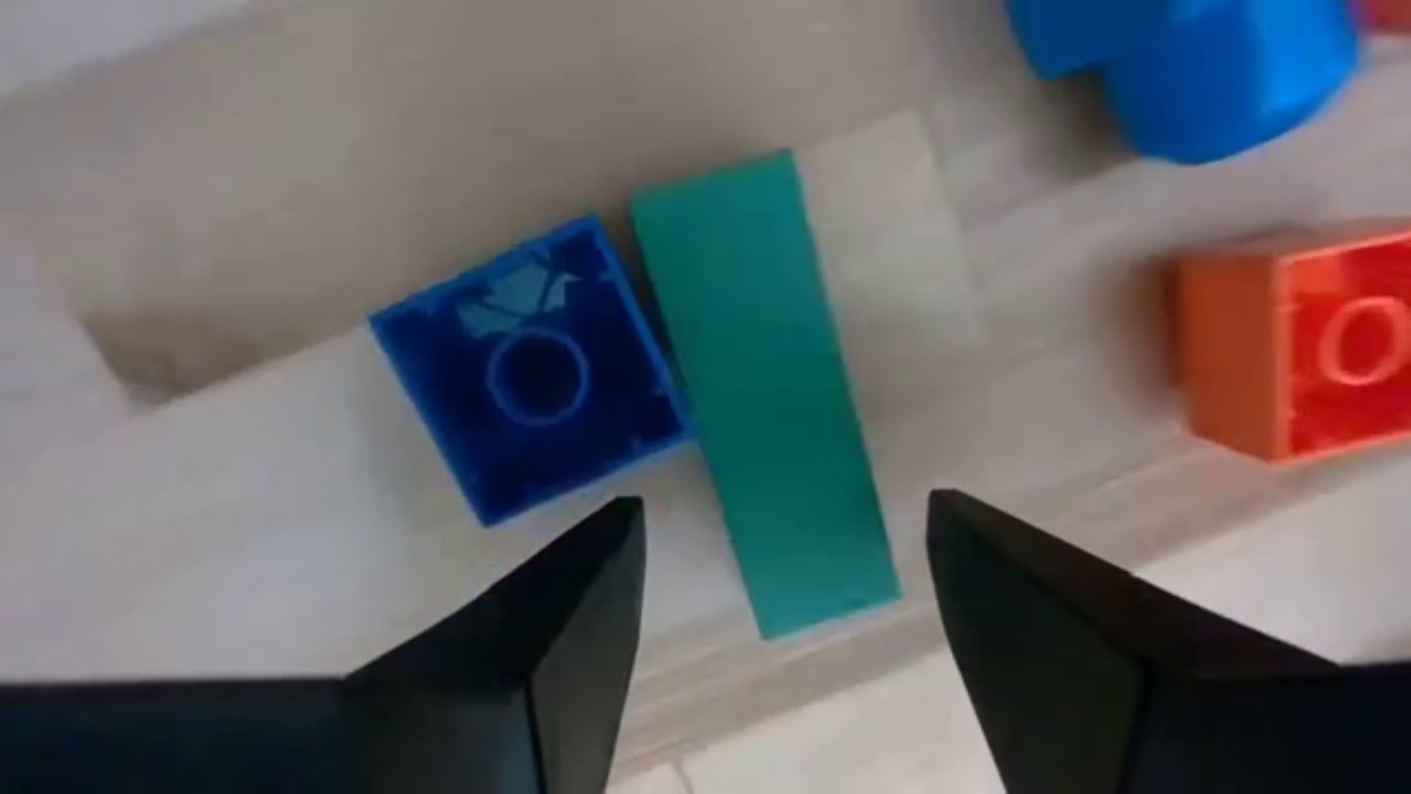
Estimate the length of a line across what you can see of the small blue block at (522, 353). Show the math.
Physical span: about 3.3 cm
Endpoints: (480, 267), (586, 483)
Span in pixels = sqrt((586 - 480)^2 + (483 - 267)^2) = 241 px
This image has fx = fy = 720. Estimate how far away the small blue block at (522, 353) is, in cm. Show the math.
Distance from the camera = focal length * physical span / span in pixels = 720 * 3.3 / 241 = 9.9 cm
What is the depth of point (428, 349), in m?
0.096
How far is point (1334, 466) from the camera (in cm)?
13.0
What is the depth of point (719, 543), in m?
0.121
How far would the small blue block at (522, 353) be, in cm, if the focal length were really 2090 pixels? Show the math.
Distance from the camera = focal length * physical span / span in pixels = 2090 * 3.3 / 241 = 28.6 cm
